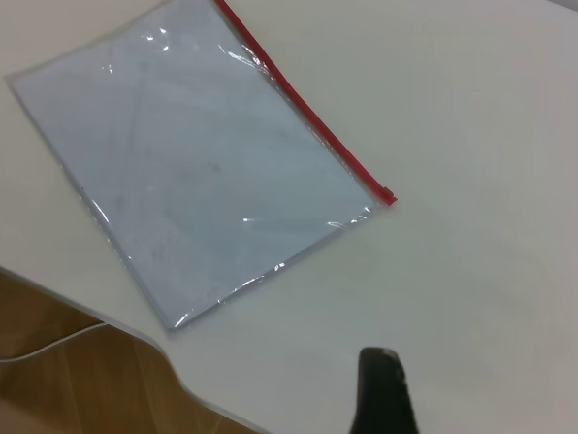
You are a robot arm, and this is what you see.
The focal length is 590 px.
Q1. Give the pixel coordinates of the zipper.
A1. <295, 100>

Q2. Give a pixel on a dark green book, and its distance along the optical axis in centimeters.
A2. I don't see a dark green book.

